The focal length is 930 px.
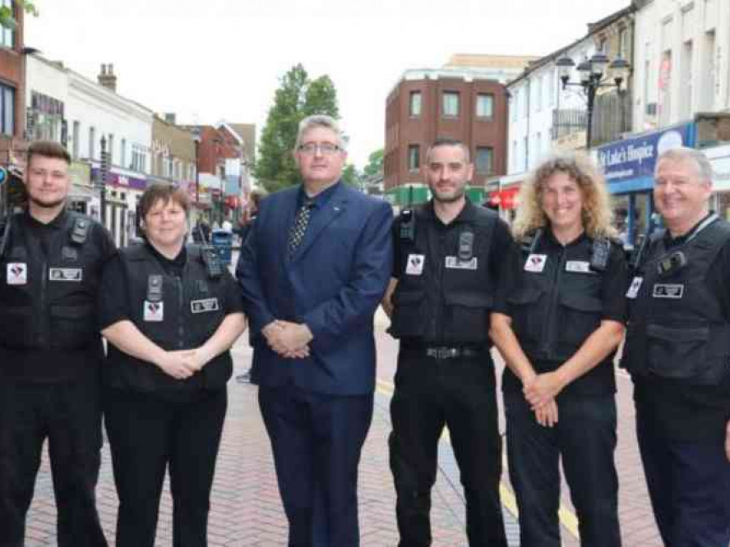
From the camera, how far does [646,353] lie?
406cm

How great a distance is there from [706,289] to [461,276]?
1188 millimetres

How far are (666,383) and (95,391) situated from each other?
8.59 ft

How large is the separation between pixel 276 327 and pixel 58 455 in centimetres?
121

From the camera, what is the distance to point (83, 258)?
4.36 meters

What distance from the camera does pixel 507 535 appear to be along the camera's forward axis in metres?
5.45

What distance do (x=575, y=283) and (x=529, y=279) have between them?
0.21m

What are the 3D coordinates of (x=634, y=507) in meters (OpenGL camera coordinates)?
(1.75, -1.52, -6.05)

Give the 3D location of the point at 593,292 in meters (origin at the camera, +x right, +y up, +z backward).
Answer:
(1.04, -0.09, -4.25)

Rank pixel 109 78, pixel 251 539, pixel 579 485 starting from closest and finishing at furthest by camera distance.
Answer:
pixel 579 485, pixel 251 539, pixel 109 78

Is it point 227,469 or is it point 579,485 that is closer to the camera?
point 579,485

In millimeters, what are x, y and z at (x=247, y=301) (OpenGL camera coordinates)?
(-574, -138, -4514)

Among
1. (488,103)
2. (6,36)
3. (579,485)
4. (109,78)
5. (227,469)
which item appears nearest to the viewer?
(579,485)

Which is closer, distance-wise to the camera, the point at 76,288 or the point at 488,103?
the point at 76,288

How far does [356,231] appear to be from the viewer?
4433 millimetres

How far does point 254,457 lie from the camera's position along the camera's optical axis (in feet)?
23.5

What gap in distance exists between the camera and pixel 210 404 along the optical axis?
4372 mm

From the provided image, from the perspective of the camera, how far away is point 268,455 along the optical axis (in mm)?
7262

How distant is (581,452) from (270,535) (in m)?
2.06

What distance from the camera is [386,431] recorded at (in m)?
8.14

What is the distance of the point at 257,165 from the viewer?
6855 centimetres

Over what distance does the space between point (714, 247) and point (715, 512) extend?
3.67ft
